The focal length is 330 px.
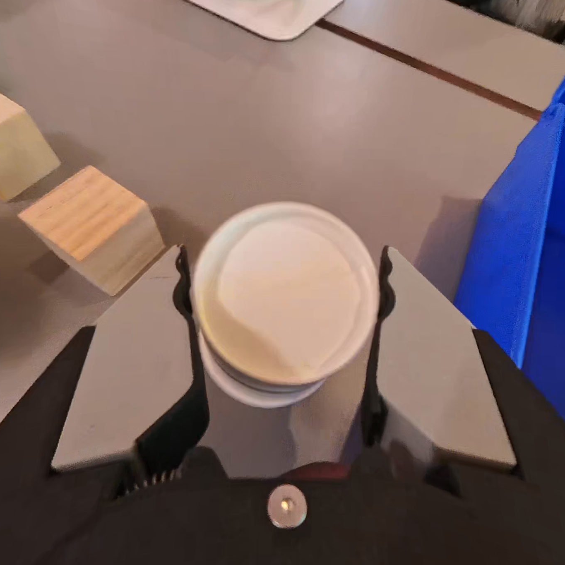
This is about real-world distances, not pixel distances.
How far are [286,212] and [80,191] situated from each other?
15.3 cm

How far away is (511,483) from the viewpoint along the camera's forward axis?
5.7cm

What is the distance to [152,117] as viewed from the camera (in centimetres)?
30.4

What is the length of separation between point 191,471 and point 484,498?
4.9 centimetres

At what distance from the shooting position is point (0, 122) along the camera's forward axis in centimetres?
21.9

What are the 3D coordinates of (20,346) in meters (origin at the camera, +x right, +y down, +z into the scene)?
(-0.162, 0.039, 0.208)

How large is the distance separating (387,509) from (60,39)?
0.47 m

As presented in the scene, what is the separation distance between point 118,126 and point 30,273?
151 mm

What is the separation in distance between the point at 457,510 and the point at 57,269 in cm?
26.1

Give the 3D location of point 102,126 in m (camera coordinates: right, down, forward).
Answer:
(-0.160, -0.139, 0.294)

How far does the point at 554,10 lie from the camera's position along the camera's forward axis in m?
2.05

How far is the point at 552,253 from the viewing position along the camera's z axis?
275mm

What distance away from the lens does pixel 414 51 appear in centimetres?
38.8

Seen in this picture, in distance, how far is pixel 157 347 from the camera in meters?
0.08

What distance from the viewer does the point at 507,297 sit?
0.15 m

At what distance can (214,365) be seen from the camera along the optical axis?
169mm

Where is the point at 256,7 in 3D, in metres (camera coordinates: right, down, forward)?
(-0.031, -0.330, 0.394)
